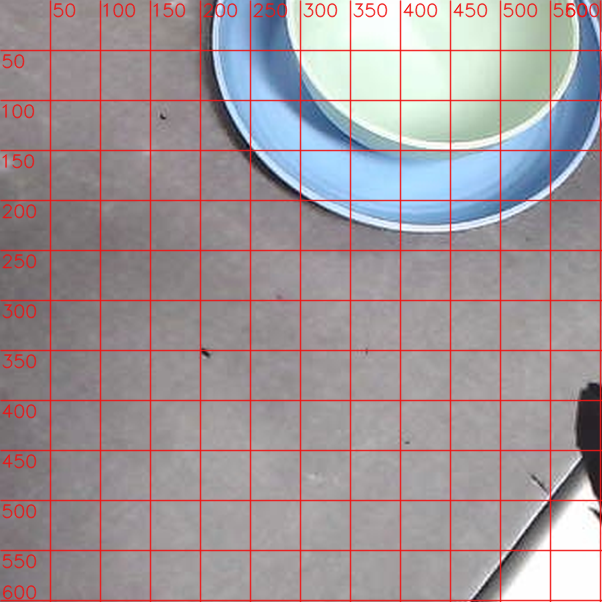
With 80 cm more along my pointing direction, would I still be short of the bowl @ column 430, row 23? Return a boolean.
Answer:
false
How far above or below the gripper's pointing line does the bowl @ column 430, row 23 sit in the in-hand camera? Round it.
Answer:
2 cm up
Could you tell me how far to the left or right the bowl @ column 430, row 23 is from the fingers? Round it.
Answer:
8 cm right
